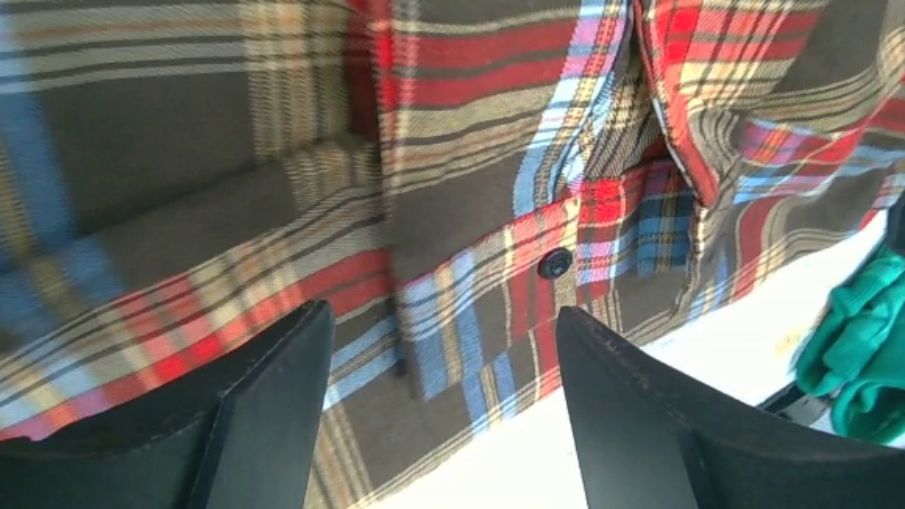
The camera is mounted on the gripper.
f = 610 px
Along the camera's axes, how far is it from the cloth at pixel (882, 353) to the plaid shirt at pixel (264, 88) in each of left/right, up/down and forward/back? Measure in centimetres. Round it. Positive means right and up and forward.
(-33, 11, -26)
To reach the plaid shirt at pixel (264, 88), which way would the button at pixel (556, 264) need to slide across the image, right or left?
left
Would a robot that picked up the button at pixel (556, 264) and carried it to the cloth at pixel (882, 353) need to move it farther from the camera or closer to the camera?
farther
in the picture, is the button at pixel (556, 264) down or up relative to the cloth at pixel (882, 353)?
up
